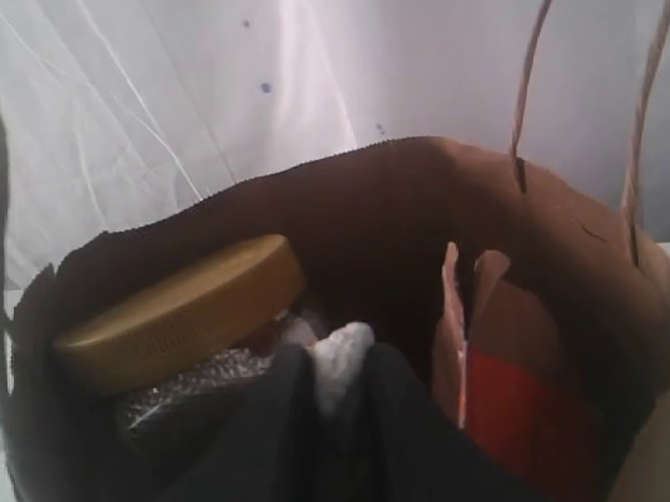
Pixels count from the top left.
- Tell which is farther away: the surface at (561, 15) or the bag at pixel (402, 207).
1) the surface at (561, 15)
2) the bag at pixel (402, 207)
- 1)
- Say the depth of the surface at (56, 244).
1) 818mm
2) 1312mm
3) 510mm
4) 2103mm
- 1)
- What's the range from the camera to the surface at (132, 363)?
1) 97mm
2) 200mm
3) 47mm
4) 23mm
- 2)
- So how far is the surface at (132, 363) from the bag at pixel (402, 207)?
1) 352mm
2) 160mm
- 2)
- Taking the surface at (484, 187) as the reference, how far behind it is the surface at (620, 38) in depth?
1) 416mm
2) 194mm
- 2)
